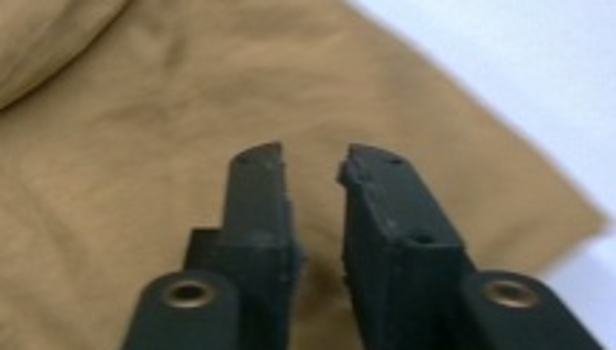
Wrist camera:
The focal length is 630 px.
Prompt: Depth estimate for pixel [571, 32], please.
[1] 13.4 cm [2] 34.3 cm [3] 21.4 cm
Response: [3]

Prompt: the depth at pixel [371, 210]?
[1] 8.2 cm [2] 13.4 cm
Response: [1]

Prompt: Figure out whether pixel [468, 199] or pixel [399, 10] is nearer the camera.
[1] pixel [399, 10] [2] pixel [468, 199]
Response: [2]

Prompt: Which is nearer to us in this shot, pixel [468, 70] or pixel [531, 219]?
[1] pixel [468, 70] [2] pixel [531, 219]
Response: [2]

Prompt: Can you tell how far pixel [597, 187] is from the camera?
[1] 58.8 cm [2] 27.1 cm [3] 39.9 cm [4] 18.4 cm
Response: [4]

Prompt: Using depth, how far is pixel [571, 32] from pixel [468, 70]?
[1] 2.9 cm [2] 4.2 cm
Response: [2]

